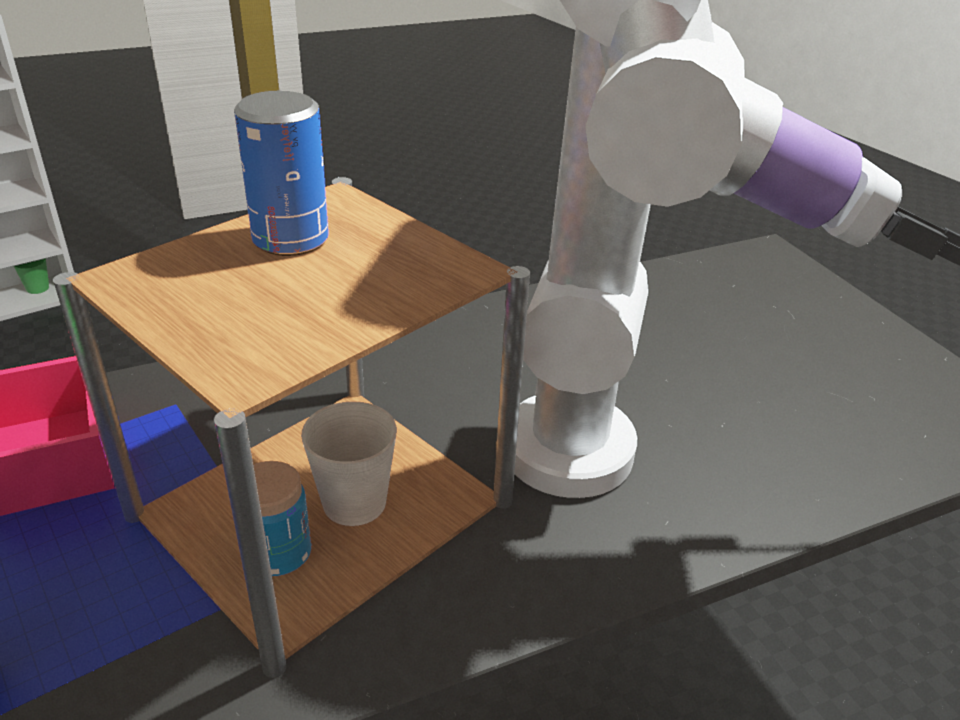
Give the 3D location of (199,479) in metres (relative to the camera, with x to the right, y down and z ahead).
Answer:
(-0.289, 0.123, 0.887)

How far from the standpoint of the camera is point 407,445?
0.939m

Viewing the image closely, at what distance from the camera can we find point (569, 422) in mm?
867

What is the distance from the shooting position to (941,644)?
1.724m

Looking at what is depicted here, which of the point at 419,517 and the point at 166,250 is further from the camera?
the point at 419,517

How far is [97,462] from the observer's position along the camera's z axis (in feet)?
2.804

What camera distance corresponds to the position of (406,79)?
4387mm

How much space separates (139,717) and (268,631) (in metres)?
0.124

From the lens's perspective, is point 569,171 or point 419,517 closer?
point 569,171

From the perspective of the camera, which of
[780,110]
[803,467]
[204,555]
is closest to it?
[780,110]

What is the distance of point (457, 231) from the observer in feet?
10.090

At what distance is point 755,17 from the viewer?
13.621 ft

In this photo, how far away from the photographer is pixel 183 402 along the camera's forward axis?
3.265 ft

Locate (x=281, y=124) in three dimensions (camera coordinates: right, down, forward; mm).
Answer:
(-153, -181, 660)

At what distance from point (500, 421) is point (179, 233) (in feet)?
8.133

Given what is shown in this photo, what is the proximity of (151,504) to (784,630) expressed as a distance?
1353 millimetres

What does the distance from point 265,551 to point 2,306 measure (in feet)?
7.644
